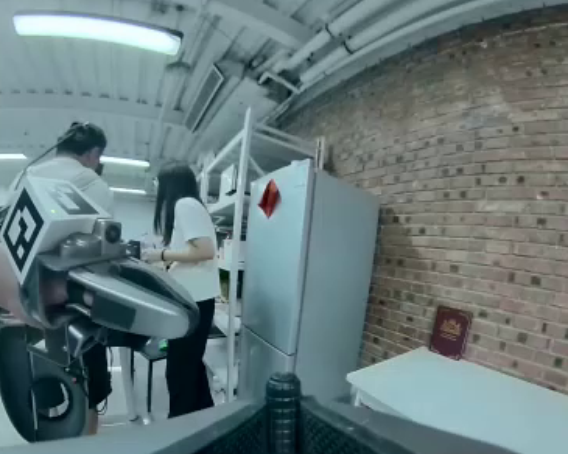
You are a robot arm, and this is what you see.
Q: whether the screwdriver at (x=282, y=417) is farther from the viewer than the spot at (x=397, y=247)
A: no
